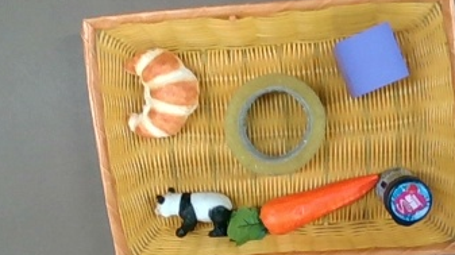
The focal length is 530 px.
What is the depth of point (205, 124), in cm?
62.6
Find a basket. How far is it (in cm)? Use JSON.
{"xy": [409, 124], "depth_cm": 61.3}
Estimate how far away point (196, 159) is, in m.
0.63
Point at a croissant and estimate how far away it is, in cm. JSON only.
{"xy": [169, 81], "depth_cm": 57.5}
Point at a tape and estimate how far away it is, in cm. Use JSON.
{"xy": [259, 162], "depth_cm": 58.2}
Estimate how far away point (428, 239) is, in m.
0.58
